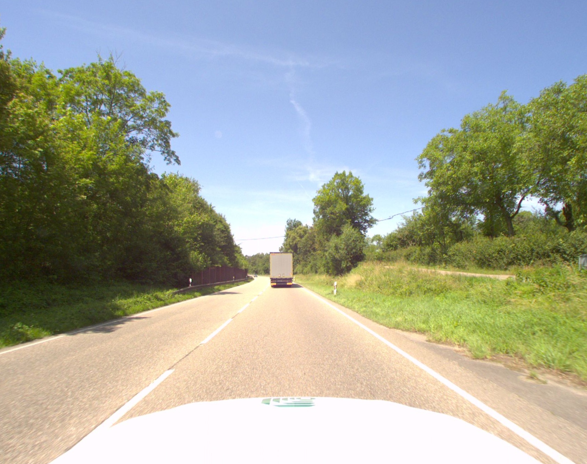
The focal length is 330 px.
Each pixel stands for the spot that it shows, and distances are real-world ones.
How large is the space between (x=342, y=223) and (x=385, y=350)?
41417mm

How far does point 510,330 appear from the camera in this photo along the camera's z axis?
6.64 m

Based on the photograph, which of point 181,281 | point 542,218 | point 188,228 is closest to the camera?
point 542,218

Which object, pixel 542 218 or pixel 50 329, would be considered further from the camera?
pixel 542 218

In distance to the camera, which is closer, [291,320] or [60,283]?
[291,320]

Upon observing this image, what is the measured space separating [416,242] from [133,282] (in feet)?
133

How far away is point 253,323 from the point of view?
9.98m

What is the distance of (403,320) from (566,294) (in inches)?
140

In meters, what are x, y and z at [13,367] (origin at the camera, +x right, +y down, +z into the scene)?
(-4.75, 2.26, 5.29)

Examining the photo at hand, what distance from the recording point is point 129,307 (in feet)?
44.7

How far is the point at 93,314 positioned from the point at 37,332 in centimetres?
246

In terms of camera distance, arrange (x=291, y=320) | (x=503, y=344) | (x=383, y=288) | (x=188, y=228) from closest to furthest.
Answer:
(x=503, y=344) < (x=291, y=320) < (x=383, y=288) < (x=188, y=228)

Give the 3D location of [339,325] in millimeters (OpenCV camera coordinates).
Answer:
(1326, 2681, 9523)

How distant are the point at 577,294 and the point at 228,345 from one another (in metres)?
7.38

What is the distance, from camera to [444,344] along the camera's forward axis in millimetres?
7006

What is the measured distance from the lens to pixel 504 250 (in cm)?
2249

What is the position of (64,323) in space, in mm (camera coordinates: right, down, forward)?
(-6912, 2708, 9633)

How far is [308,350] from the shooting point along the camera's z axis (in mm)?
6437

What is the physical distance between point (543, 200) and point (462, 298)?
2325 centimetres

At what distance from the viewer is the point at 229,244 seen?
66.9m

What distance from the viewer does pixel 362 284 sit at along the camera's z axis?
81.4ft

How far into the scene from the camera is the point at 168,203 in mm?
28325

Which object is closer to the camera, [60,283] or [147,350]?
[147,350]
